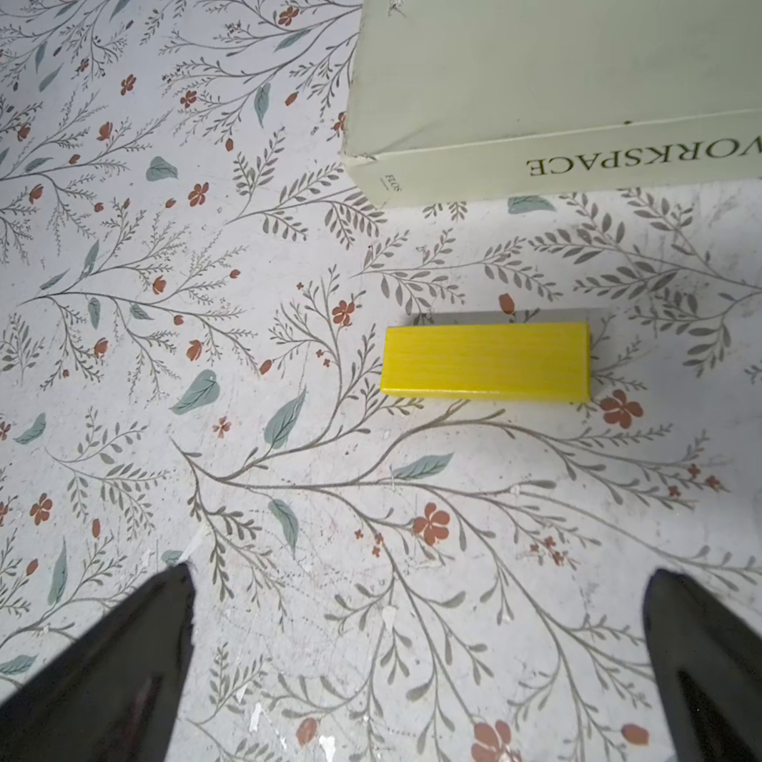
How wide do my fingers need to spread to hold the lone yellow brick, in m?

about 0.030 metres

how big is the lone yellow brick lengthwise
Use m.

about 0.089 metres

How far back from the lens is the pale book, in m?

about 0.192 metres

